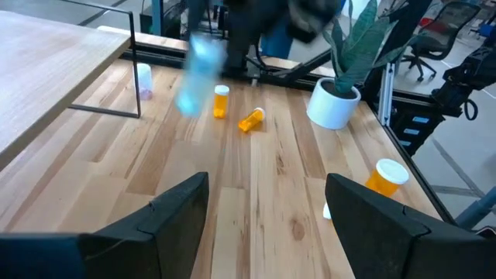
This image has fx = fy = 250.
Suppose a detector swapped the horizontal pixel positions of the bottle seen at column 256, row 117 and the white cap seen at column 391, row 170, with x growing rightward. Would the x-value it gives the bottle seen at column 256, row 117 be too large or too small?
too large
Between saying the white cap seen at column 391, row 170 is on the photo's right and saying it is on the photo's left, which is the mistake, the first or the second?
the second
